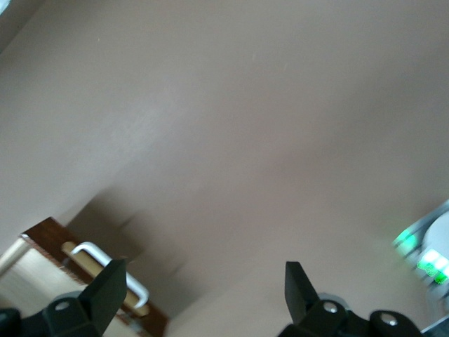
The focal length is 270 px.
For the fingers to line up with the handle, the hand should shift 23.0 cm to the left.
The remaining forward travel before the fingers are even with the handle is 32.4 cm.
